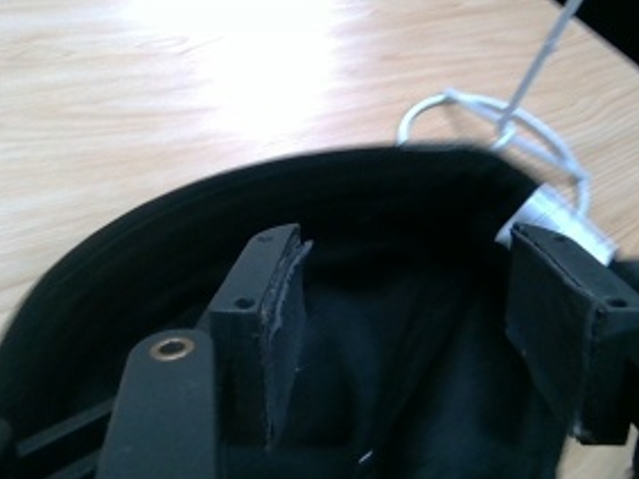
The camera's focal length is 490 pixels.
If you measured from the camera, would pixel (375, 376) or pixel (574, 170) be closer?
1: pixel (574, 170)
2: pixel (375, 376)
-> 2: pixel (375, 376)
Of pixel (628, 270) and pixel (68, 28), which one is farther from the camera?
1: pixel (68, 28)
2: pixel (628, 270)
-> 1: pixel (68, 28)
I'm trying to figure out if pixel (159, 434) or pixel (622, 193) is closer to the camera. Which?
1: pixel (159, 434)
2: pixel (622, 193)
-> 1: pixel (159, 434)
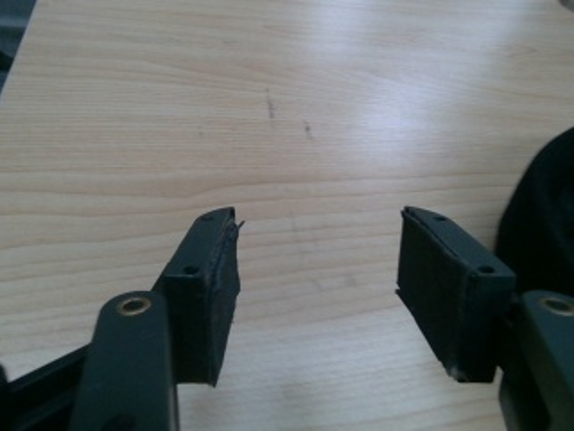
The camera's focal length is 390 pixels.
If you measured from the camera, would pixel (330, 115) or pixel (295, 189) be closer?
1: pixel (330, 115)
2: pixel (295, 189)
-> 2: pixel (295, 189)
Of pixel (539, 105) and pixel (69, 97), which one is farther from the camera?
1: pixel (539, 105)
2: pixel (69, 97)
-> 1: pixel (539, 105)
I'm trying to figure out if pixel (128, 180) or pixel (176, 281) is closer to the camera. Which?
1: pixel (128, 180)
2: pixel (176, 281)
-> 2: pixel (176, 281)
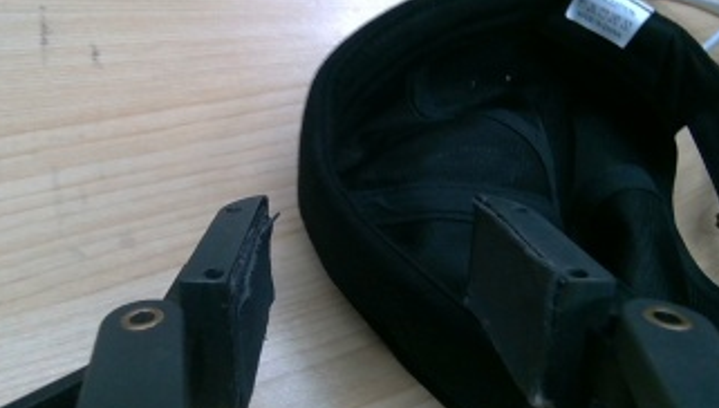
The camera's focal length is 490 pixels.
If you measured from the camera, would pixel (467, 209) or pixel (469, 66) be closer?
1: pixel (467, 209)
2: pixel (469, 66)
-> 1: pixel (467, 209)
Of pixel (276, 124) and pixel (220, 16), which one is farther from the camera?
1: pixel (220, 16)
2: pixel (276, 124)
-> 1: pixel (220, 16)
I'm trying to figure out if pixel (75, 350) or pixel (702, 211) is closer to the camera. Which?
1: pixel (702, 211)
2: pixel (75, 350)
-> 2: pixel (75, 350)
